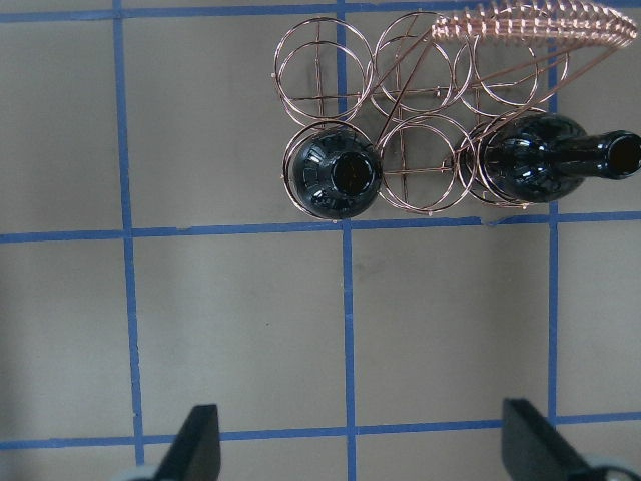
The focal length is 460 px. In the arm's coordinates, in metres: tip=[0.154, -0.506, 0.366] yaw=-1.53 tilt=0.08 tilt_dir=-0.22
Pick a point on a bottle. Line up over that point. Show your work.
Bottle: at (337, 170)
Where the gripper would land: (327, 287)
Offset right in the image ~ -0.001 m
Offset up in the image ~ 0.097 m
Image right, in the arm's axes = (cos(yaw), sin(yaw)) = (cos(-1.53), sin(-1.53)) = (0.041, -0.999)
Image up, in the arm's axes = (-sin(yaw), cos(yaw)) = (0.999, 0.041)
Move = offset right * image right + offset up * image up = -0.001 * (0.041, -0.999) + 0.097 * (0.999, 0.041) = (0.097, 0.005) m
Target = tip + move = (0.154, -0.506) + (0.097, 0.005) = (0.251, -0.501) m
Length of the move = sqrt(0.097**2 + 0.005**2) = 0.097 m
Already lined up (within 0.02 m)? 0.097 >= 0.02, so no
